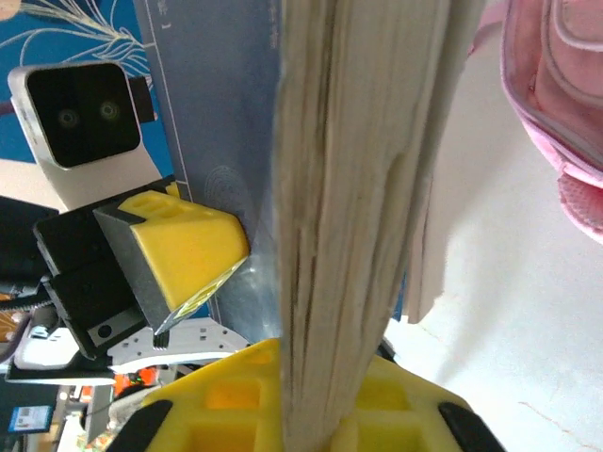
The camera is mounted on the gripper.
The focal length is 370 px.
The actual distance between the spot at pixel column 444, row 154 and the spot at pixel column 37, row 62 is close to 0.62 m.
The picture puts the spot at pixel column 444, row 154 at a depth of 0.41 m.
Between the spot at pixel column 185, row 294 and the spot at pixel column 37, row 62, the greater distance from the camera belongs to the spot at pixel column 37, row 62.
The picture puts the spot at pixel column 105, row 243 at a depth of 0.17 m.
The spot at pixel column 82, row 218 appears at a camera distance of 0.16 m.
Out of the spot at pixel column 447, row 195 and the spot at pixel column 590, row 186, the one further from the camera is the spot at pixel column 447, row 195.
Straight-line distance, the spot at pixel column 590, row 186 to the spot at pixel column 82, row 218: 0.27 m.
